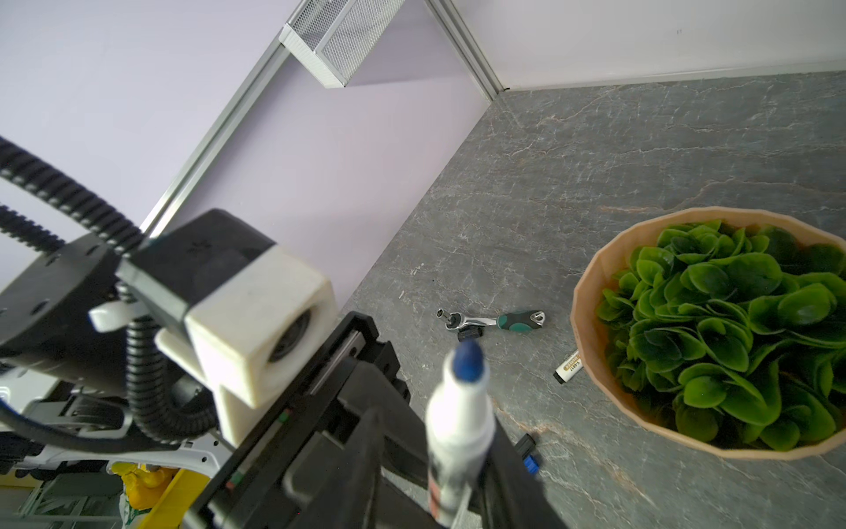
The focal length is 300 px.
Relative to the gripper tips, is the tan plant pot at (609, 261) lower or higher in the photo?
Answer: The tan plant pot at (609, 261) is higher in the photo.
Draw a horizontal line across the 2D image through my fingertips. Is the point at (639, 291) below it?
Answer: No.
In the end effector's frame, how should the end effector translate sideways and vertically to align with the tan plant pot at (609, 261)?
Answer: Move the gripper 144 millimeters right and 21 millimeters down.
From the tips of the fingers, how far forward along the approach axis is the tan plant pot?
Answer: 142 millimeters.
